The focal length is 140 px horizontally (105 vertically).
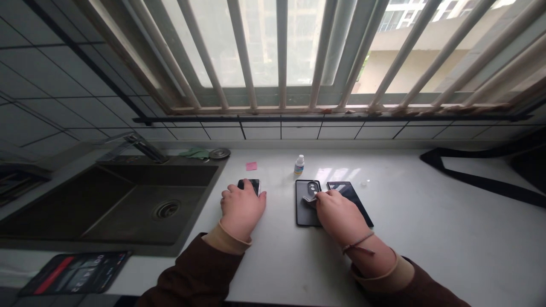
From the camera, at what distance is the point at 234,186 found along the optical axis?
37.3cm

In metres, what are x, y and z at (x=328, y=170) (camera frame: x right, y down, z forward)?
(0.183, 0.080, 0.490)

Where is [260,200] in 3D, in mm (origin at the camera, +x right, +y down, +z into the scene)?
(-44, 161, 354)

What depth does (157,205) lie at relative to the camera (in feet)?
1.976

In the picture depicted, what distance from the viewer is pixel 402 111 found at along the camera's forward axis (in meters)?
0.446

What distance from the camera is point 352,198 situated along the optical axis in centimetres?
39.7

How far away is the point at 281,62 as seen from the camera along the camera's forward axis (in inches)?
14.28

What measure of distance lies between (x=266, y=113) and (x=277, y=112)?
0.037 metres

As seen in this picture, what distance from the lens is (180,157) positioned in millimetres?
575

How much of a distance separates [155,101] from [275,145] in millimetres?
453

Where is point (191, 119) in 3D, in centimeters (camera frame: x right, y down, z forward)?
(-31.5, -17.2, 50.7)

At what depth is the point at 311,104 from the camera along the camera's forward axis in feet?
1.505

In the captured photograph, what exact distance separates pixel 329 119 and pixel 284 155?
24.8 centimetres

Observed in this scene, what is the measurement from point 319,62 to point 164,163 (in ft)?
2.336

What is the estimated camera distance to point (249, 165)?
1.738 feet

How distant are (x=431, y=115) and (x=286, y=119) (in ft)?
1.592

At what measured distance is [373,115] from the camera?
464mm

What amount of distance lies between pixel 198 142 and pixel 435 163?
3.087 ft
